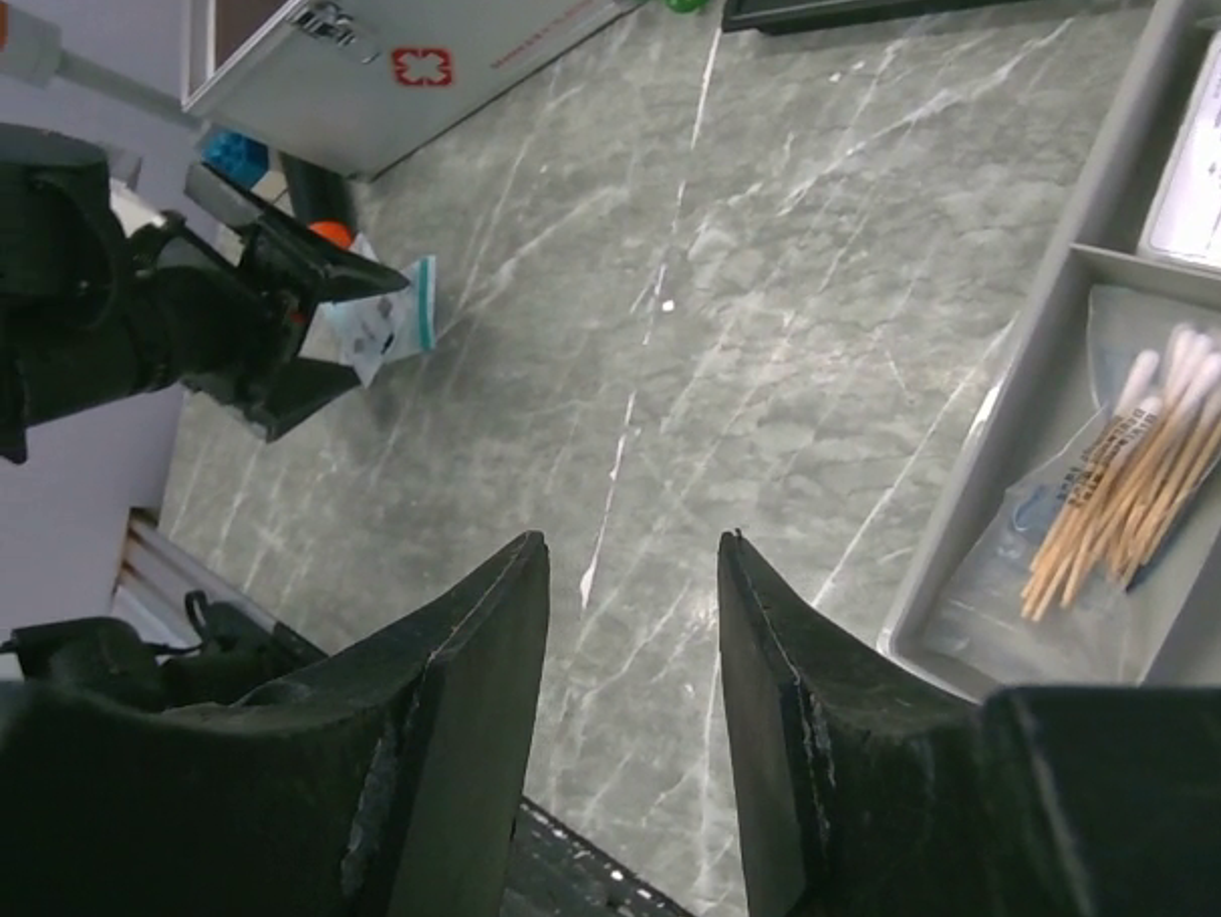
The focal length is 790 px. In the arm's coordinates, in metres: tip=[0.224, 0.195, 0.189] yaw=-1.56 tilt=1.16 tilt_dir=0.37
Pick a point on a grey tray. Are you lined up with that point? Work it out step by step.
Grey tray: pixel (1211, 611)
Where the gripper would land if lowered vertically: (919, 560)
Offset right in the image ≈ 0.077 m
Offset up in the image ≈ -0.016 m
Image right, in the arm's axes = (cos(yaw), sin(yaw)) = (cos(-1.56), sin(-1.56)) = (0.011, -1.000)
Image up, in the arm's axes = (-sin(yaw), cos(yaw)) = (1.000, 0.011)
Move = offset right × image right + offset up × image up = 0.077 × (0.011, -1.000) + (-0.016) × (1.000, 0.011) = (-0.015, -0.077) m
New position = tip + move = (0.224, 0.195) + (-0.015, -0.077) = (0.209, 0.118) m
Distance to move = √((-0.015)² + (-0.077)²) = 0.078 m
Lined up (within 0.02 m)? 0.078 ≥ 0.02, so no
